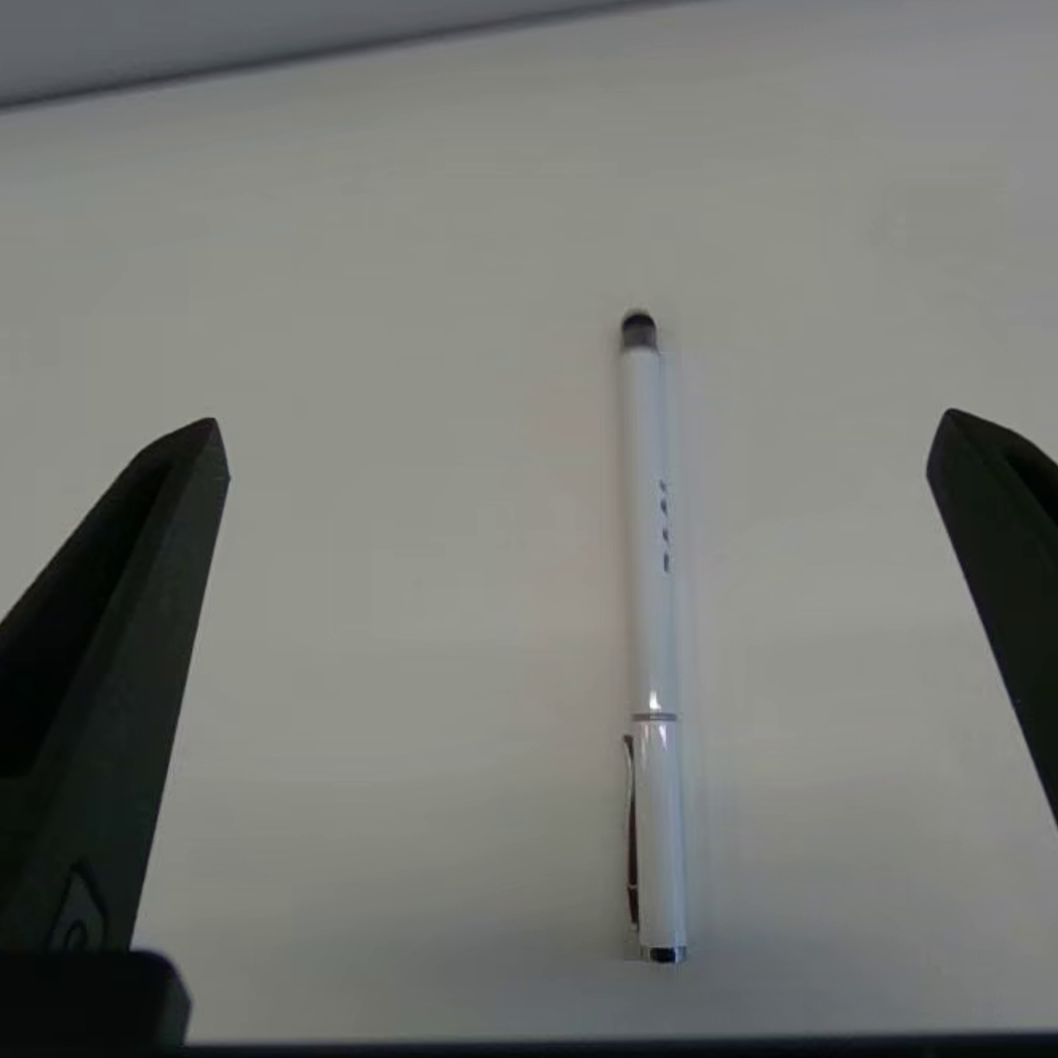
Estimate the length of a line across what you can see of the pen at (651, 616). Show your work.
Real size ~ 14.3 cm
Endpoints: (645, 312), (659, 962)
Apparent size = sqrt((659 - 645)**2 + (962 - 312)**2) = 650 px
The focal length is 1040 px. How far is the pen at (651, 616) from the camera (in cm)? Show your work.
Distance = focal length * real size / apparent size = 1040 * 14.3 / 650 = 22.9 cm
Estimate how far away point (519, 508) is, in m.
0.24
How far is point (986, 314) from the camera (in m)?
0.23
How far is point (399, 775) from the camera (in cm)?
23.1
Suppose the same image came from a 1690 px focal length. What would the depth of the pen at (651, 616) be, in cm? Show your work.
Distance = focal length * real size / apparent size = 1690 * 14.3 / 650 = 37.2 cm
